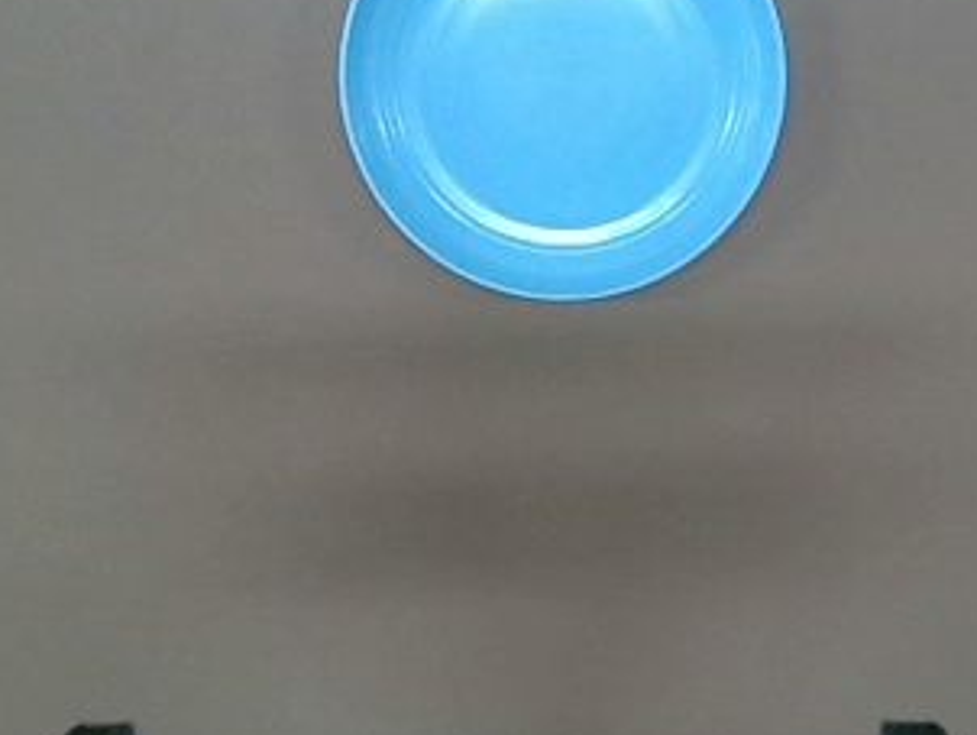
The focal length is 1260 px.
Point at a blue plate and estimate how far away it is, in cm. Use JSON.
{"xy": [564, 37], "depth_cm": 56.9}
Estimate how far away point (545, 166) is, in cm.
58.0
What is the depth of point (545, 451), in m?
0.62
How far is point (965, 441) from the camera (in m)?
0.62
